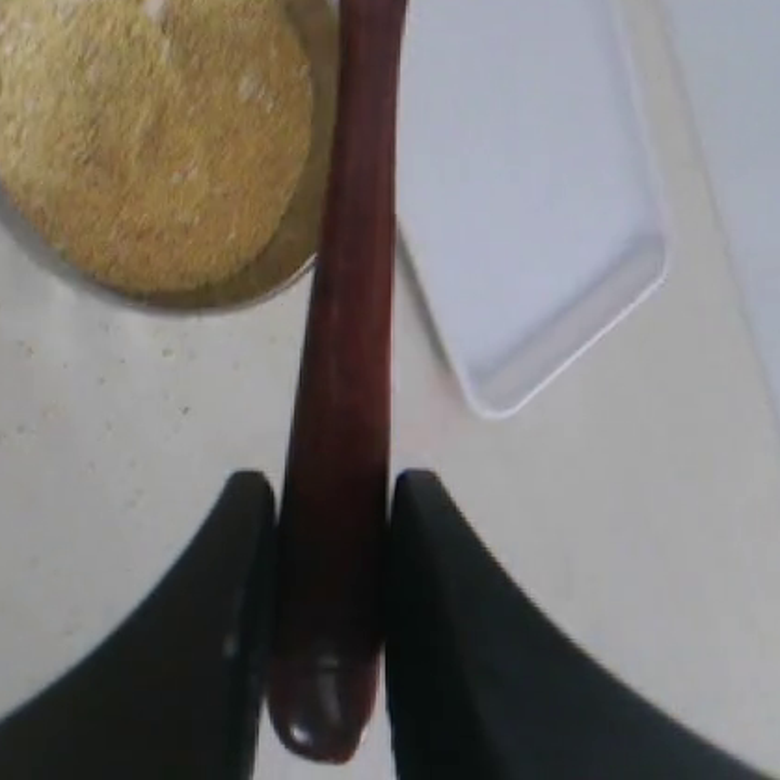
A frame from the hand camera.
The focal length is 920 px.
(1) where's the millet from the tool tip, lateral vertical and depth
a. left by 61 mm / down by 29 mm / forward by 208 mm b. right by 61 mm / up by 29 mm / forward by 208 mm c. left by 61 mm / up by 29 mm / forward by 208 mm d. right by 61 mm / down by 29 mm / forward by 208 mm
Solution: c
